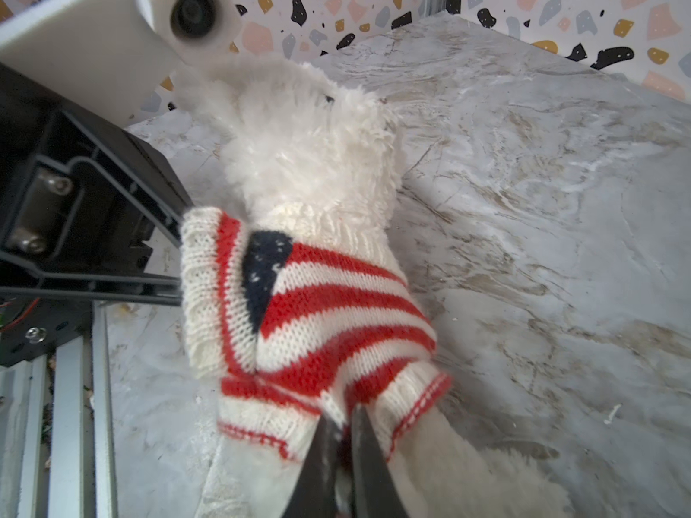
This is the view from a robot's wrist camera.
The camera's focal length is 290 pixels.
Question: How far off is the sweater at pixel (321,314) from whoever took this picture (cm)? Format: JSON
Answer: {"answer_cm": 10.0}

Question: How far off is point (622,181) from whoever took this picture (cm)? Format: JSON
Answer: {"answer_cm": 30.7}

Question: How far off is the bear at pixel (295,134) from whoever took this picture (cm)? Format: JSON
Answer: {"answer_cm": 14.9}

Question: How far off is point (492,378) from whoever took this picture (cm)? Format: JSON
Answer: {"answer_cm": 21.3}

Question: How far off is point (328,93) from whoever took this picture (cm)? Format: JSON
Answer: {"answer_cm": 15.7}

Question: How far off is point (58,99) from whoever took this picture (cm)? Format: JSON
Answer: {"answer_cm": 9.7}

